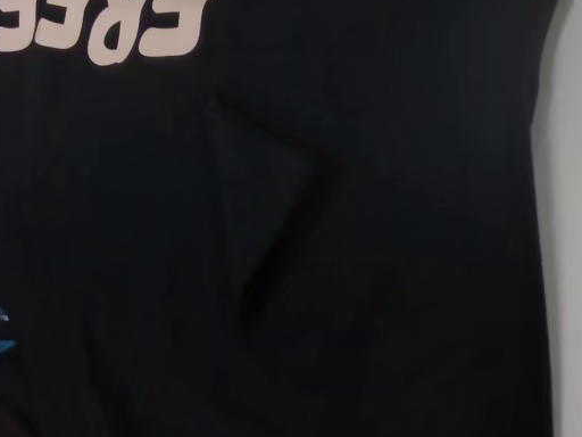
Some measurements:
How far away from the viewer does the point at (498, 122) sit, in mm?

around 224 mm

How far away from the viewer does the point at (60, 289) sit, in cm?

around 30.8 cm

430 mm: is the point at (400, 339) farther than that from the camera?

no

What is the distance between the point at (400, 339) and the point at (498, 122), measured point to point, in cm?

around 7.8 cm

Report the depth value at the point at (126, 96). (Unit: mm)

around 317 mm

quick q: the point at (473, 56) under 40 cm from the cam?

yes

